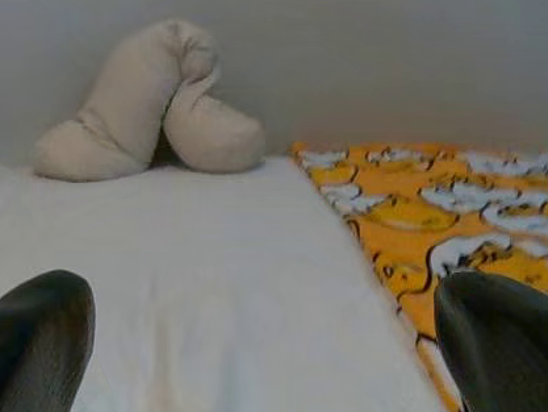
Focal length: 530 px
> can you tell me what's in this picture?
a bent, beige stuffed fabric object sits at the back of a white surface, with an orange, white and black patterned cloth on the right and dark gripper fingers at both sides.
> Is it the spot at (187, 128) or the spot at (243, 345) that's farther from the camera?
spot at (187, 128)
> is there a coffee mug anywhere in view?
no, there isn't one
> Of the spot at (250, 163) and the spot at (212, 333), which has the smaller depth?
spot at (212, 333)
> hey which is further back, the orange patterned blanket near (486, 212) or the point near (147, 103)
point near (147, 103)
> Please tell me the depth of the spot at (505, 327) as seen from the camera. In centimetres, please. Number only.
8.2
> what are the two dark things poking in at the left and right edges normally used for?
gripping and picking things up
